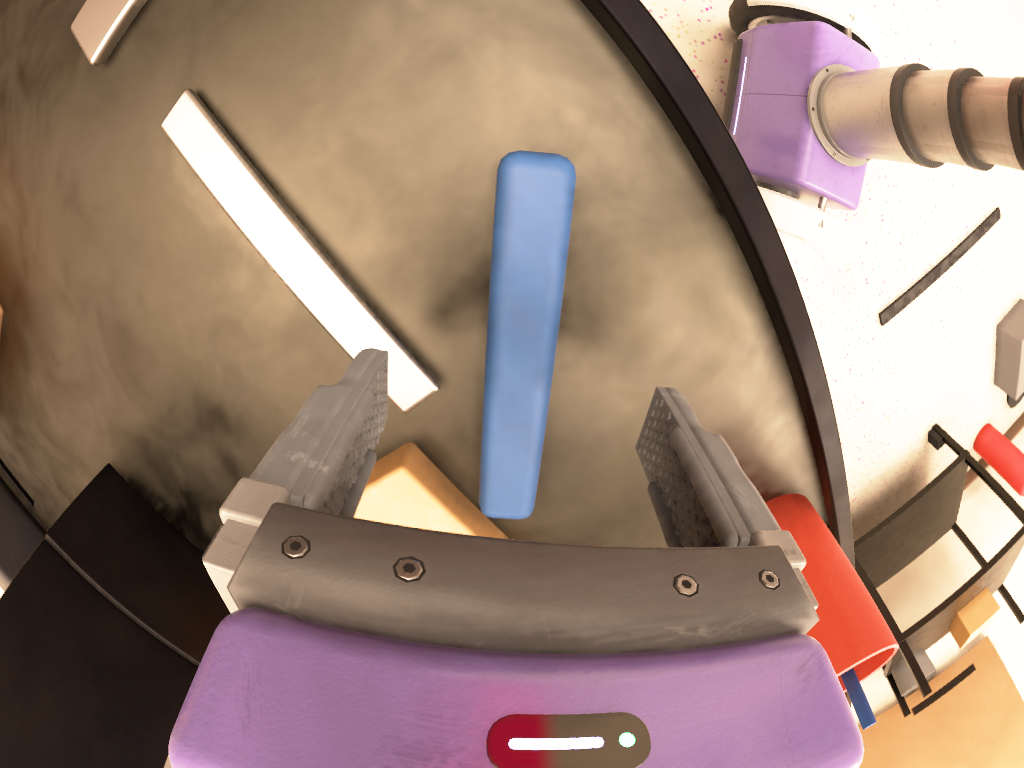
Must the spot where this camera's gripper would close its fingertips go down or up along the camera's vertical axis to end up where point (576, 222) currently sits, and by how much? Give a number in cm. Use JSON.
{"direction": "up", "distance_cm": 7.4}

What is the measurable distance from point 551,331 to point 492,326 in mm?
24

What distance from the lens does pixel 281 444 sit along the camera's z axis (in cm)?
9.0

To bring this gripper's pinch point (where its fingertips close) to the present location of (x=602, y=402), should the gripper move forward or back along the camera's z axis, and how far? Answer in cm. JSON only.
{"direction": "forward", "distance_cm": 5.8}

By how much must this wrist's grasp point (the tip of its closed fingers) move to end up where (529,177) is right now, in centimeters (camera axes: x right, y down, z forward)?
(0.3, -8.1, -1.1)

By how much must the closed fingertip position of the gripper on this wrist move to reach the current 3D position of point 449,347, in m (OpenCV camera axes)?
(-0.032, -0.024, 0.044)

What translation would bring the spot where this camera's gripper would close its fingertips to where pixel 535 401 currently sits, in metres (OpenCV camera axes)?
(0.007, 0.001, 0.033)

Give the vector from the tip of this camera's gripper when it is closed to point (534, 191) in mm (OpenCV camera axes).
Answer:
(5, -76, -8)

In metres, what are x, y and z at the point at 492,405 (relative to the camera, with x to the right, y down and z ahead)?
(-0.009, 0.009, 0.188)

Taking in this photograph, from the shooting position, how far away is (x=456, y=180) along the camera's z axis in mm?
162

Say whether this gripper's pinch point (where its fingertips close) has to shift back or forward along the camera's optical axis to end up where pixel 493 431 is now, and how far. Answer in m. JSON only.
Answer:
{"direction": "forward", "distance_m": 0.041}

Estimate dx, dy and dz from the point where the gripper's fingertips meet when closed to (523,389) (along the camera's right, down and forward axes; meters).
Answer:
(0.002, -0.004, 0.030)

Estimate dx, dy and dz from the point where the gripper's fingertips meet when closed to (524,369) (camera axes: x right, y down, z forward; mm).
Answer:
(2, -13, 25)

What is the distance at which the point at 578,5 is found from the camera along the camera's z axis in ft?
0.41

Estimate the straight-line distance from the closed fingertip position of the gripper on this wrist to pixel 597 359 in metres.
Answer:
0.06

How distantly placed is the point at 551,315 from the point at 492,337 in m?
0.03

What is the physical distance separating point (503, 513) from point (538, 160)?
0.550 feet

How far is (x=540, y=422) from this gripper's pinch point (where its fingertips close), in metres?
0.04

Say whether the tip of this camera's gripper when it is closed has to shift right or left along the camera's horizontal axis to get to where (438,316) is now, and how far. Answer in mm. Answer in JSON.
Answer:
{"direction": "left", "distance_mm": 36}

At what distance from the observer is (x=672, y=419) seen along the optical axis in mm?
133
